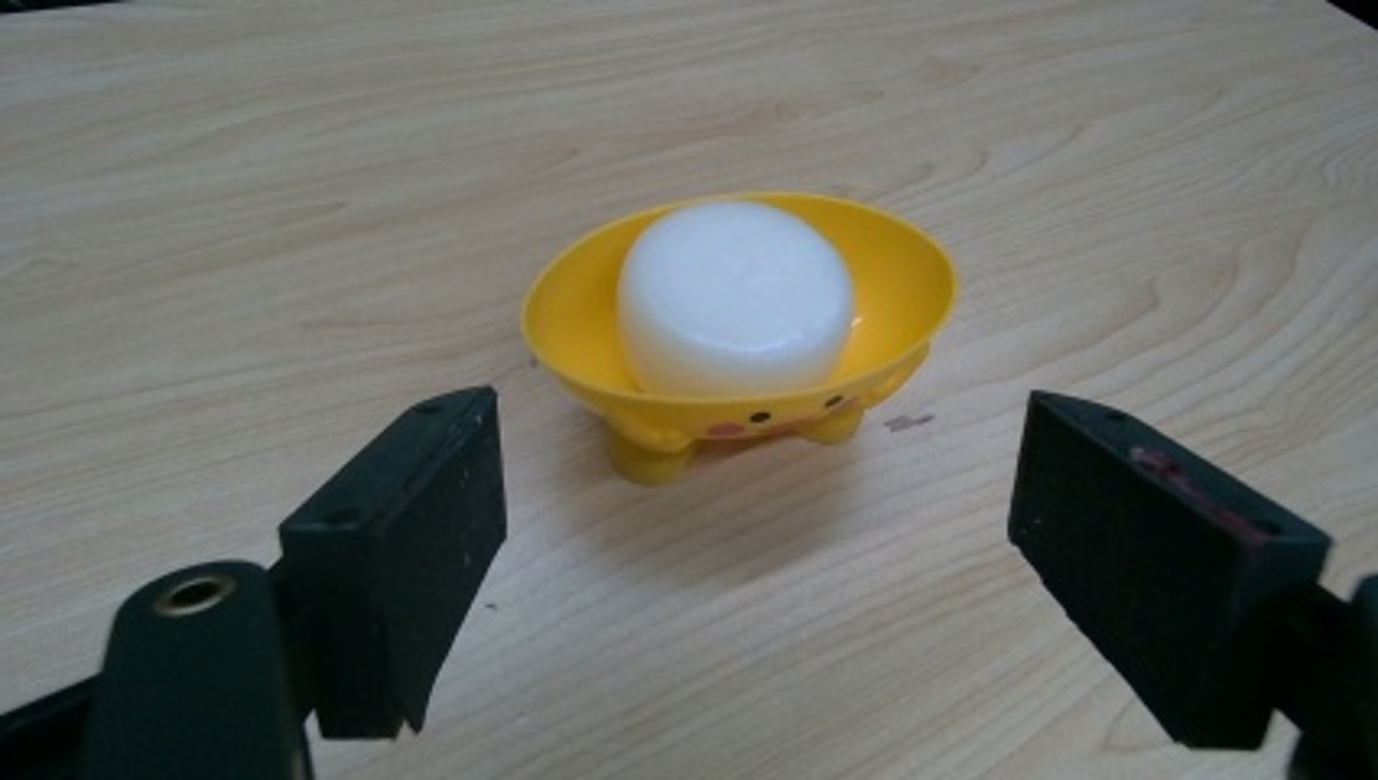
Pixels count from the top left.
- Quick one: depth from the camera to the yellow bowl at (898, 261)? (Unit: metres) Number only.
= 0.221
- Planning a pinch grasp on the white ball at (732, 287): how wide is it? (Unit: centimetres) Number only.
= 6.2
